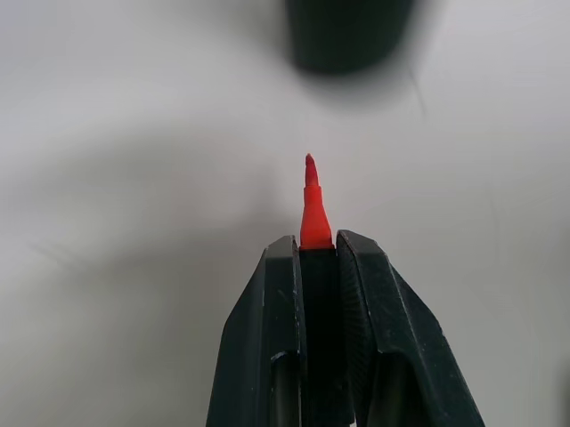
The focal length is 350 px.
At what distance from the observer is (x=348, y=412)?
7.1 cm

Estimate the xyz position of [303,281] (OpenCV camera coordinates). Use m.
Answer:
(0.004, 0.015, 0.082)

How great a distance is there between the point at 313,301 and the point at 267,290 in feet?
0.052

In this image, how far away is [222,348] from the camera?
63 millimetres

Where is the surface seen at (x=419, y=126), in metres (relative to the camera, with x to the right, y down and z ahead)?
(0.059, -0.038, 0.152)

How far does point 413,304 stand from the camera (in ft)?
0.216

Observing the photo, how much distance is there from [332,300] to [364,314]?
17mm

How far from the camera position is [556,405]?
10.2 centimetres

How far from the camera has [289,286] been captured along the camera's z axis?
0.225 feet

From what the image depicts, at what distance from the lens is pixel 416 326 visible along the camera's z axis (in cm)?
6.2

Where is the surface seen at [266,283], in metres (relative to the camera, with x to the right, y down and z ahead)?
(-0.003, 0.013, 0.070)

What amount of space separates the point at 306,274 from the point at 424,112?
10.8cm

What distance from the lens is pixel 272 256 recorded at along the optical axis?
7.8cm

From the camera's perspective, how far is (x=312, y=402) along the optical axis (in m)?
0.071

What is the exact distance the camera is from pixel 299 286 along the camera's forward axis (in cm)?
7.1

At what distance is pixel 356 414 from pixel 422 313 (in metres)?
0.023
